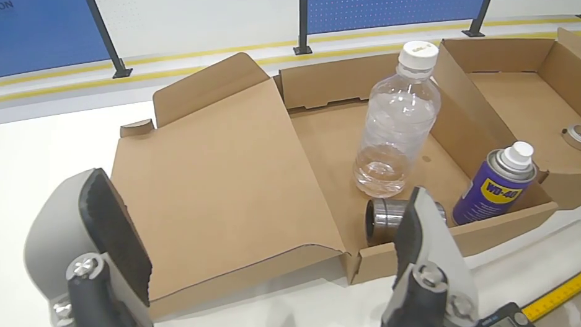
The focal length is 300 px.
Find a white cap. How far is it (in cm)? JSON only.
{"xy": [419, 56], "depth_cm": 24.5}
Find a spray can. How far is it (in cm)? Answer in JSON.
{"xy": [507, 170], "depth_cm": 26.3}
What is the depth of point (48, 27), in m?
2.042
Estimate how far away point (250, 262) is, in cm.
27.4
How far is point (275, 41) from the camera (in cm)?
229.5
